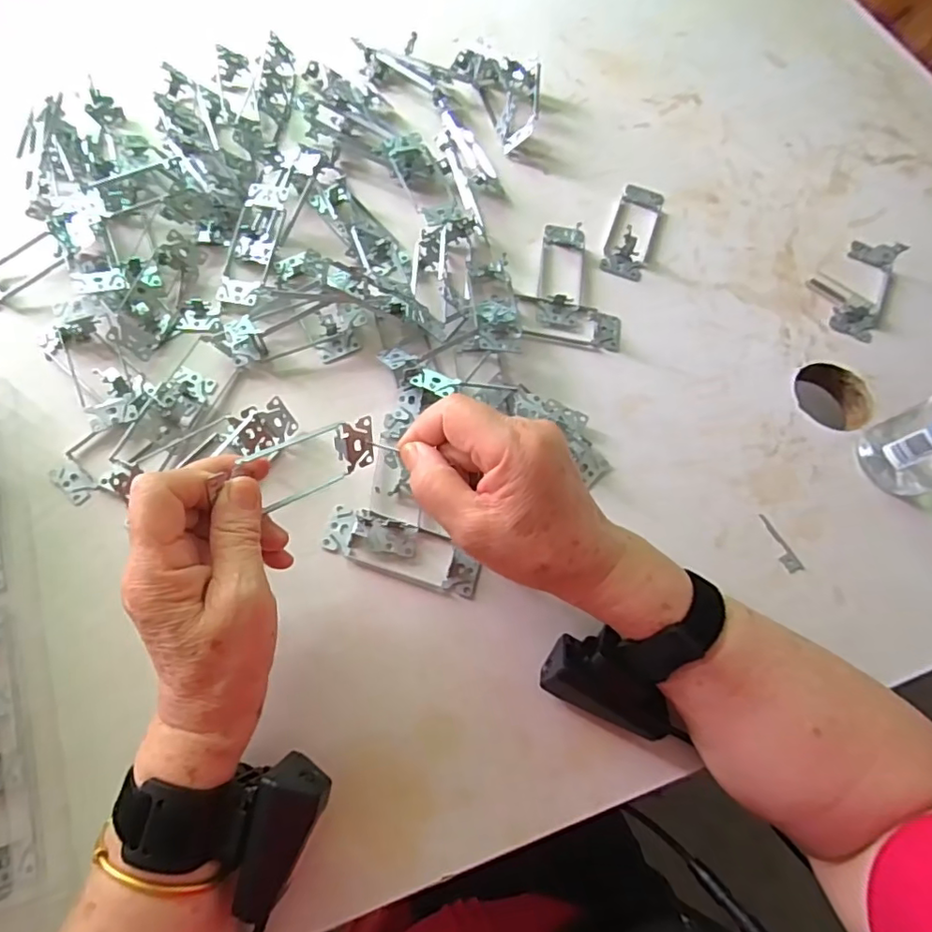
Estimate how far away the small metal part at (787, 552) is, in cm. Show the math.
Edges: (758, 515), (802, 571)
Physical size ≈ 5.0 cm
Size in pixels = √((802 − 758)² + (571 − 515)²) = 71 px
Focal length ≈ 560 px
Depth = focal length × physical size / size in pixels = 560 × 5.0 / 71 = 39.4 cm
